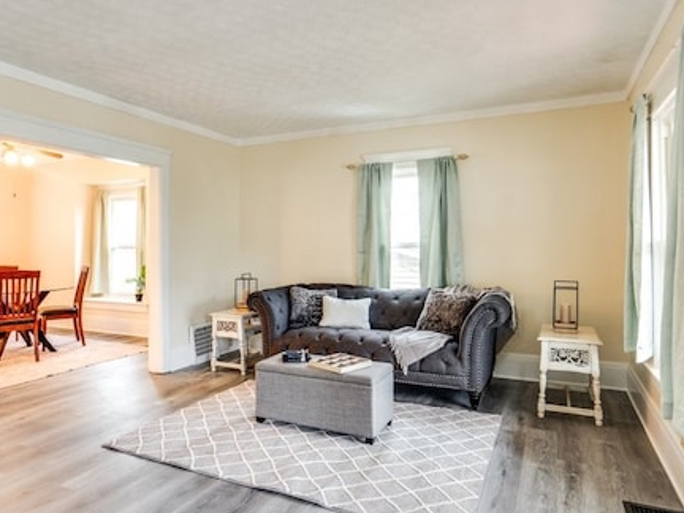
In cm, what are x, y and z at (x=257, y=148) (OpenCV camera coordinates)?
(-104, -133, 580)

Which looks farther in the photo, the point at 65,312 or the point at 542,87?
the point at 65,312

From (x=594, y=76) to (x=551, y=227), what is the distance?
1.34 m

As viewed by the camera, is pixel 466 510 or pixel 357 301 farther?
pixel 357 301

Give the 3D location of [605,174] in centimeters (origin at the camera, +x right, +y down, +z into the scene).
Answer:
(233, -73, 431)

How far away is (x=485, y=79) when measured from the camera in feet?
12.6

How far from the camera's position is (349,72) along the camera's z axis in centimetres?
362

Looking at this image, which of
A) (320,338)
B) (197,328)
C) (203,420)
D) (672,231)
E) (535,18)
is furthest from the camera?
(197,328)

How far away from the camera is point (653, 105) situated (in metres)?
3.16

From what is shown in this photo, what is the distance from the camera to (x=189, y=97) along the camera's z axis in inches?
164

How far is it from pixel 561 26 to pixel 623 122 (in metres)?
1.76

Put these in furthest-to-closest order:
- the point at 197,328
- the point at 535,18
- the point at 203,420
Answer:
1. the point at 197,328
2. the point at 203,420
3. the point at 535,18

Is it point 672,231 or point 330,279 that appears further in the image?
point 330,279

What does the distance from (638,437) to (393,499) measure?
187 centimetres

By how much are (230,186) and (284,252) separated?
3.45 ft

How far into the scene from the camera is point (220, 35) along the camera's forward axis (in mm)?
2943

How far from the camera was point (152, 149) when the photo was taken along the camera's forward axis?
4620mm

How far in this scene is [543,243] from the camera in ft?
14.9

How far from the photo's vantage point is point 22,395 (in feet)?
13.4

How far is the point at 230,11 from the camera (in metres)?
2.64

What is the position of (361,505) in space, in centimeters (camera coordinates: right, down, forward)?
(9, 122, 240)

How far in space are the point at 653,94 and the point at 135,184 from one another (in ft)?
20.8

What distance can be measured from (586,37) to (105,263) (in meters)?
6.79
